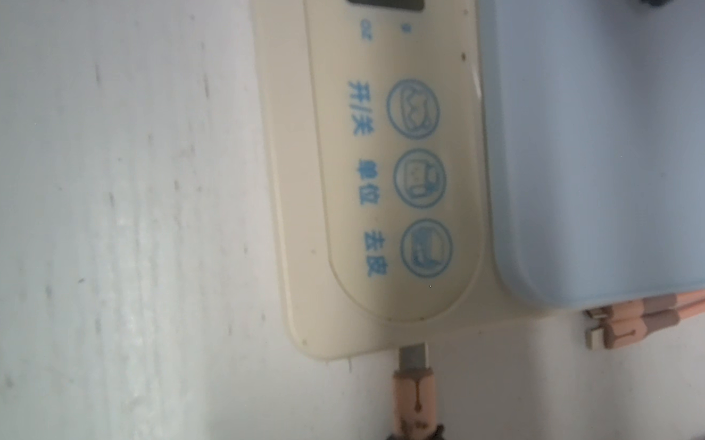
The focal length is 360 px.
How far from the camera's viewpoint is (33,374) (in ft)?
0.28

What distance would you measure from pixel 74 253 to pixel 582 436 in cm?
14.9

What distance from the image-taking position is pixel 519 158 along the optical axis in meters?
0.07

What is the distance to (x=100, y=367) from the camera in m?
0.09

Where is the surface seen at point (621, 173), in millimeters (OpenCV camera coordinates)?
(65, -11, 77)

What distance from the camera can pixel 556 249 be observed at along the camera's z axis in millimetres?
74

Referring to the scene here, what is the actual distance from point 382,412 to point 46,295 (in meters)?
0.08

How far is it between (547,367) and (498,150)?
71 millimetres

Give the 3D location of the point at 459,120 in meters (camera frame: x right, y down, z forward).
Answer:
(0.025, -0.021, 0.081)

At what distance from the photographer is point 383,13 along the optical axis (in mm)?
83

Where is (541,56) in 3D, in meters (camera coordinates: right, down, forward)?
(0.042, -0.034, 0.077)

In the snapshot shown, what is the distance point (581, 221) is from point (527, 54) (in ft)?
0.12

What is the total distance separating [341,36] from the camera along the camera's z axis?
0.08 metres

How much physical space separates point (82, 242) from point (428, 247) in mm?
75

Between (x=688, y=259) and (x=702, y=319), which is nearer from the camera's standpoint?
(x=688, y=259)

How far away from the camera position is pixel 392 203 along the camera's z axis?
0.257 feet

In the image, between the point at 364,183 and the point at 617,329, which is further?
the point at 617,329

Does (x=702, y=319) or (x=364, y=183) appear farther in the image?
(x=702, y=319)

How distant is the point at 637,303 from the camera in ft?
0.35

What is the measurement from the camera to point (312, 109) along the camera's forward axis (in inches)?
3.17

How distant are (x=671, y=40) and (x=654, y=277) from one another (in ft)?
0.18
